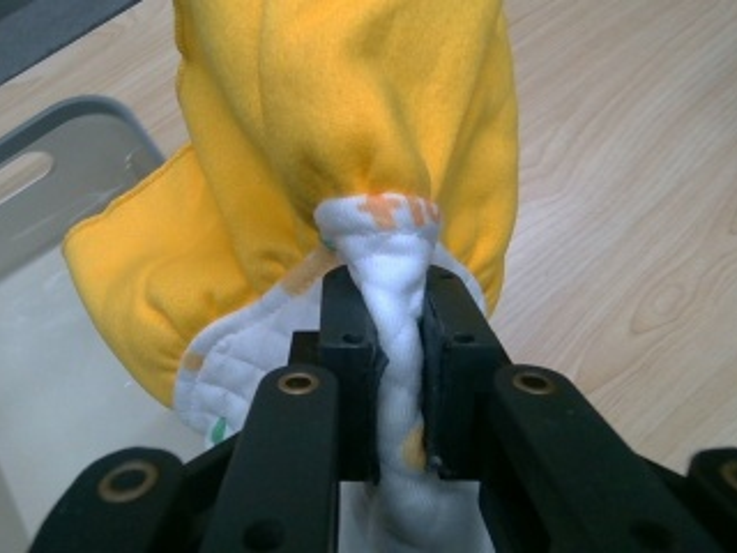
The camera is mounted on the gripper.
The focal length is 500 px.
A straight line from point (127, 111) to the white fabric seen at (397, 335) would be 252 millimeters long.
Seen from the camera, the white fabric seen at (397, 335) lies at a depth of 85 millimeters.
Of the two, point (381, 487) and point (127, 111), the farther is point (127, 111).
The estimated depth of point (694, 217) from the camera is 335 millimeters.
